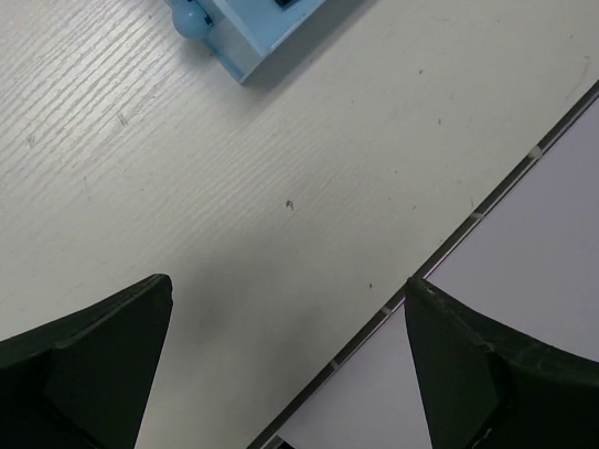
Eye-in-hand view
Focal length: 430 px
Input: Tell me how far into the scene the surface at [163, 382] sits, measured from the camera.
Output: 271 millimeters.
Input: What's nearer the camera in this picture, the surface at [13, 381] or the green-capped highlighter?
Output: No green-capped highlighter in view, so I can't say.
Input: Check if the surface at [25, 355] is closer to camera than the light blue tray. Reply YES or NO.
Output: YES.
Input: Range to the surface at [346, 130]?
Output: 277 millimeters.
